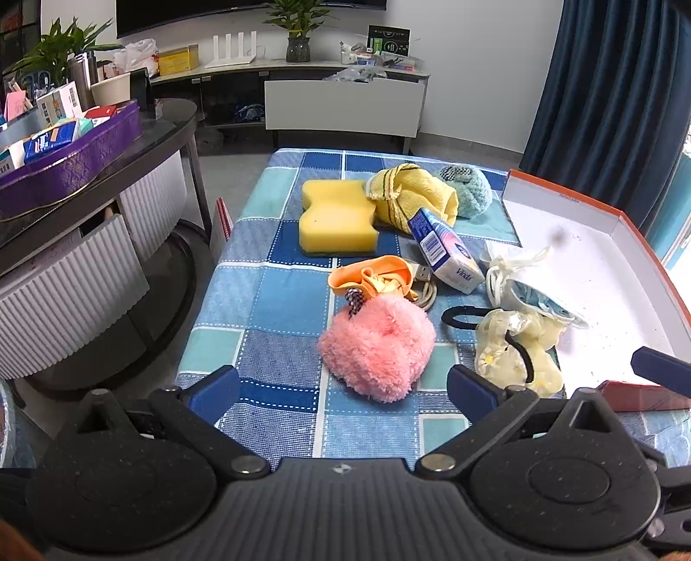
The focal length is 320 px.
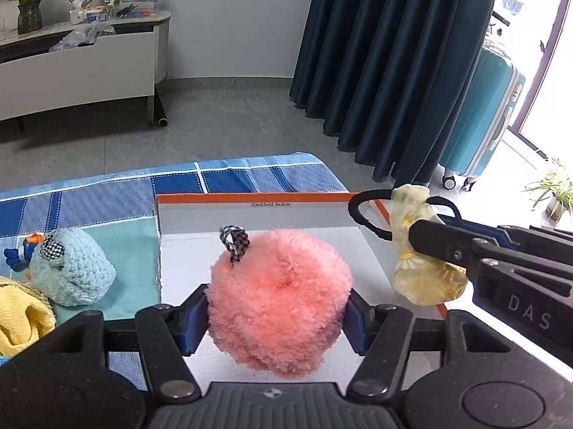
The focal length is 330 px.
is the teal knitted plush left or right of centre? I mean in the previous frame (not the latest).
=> right
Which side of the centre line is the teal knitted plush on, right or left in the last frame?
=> left
